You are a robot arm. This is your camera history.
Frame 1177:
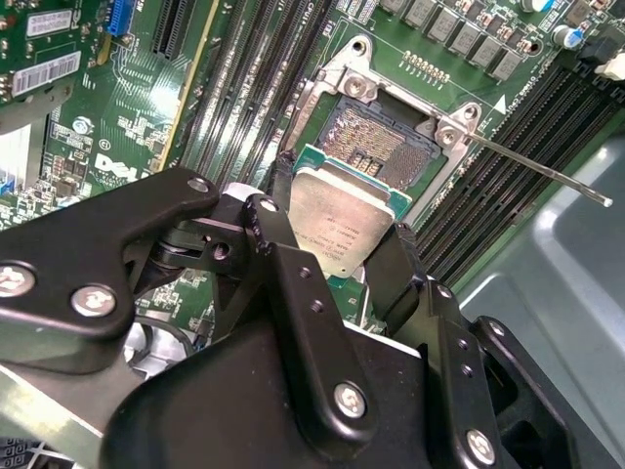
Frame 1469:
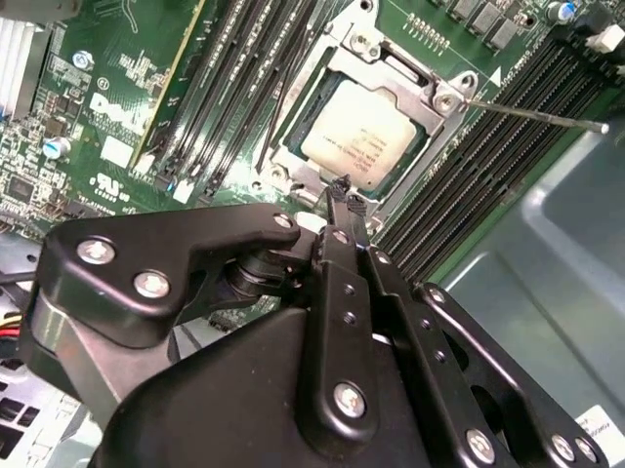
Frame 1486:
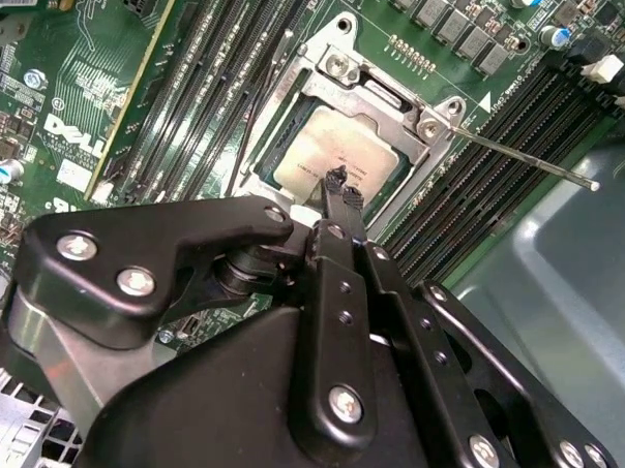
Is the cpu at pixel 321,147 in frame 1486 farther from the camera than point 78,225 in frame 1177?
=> Yep
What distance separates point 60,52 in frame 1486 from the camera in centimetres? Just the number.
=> 15.4
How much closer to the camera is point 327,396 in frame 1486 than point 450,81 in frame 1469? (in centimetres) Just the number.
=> 10.7
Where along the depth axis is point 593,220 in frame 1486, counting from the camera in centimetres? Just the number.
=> 16.9
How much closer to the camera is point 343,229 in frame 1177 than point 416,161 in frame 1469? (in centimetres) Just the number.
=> 3.9
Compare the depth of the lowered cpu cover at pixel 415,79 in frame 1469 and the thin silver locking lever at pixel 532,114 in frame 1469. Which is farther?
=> lowered cpu cover
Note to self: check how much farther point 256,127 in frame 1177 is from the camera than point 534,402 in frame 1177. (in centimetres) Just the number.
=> 7.5
